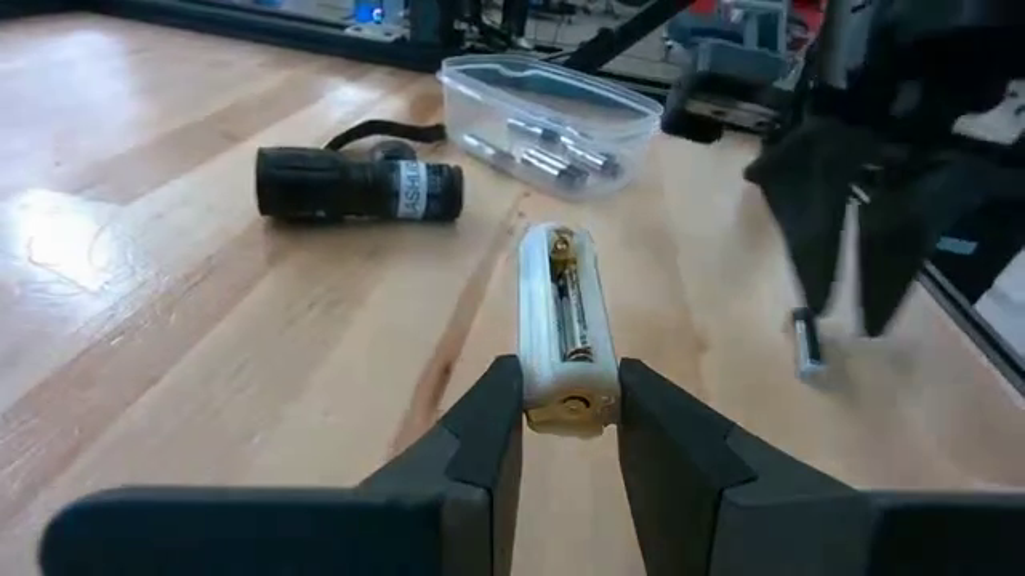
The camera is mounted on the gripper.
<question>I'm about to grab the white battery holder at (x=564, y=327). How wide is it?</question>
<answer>1.8 cm.</answer>
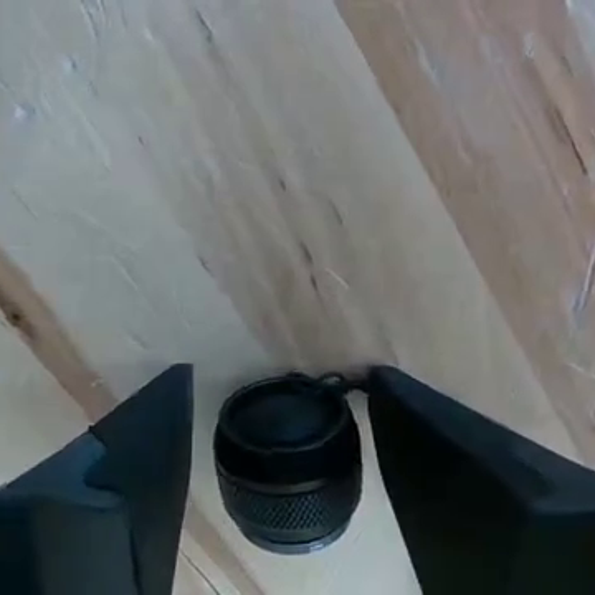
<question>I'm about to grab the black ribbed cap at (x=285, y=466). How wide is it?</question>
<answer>3.0 cm.</answer>
